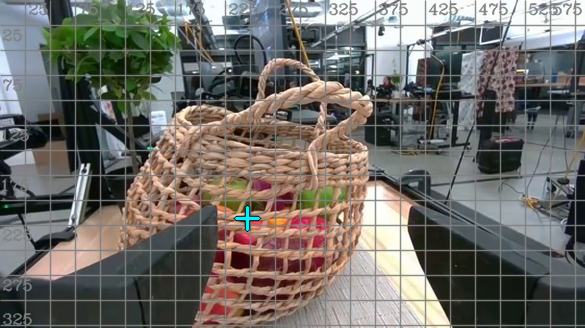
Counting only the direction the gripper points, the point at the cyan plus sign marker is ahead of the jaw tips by 0.136 metres.
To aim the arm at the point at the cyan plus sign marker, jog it 0.050 metres left and 0.083 metres down.
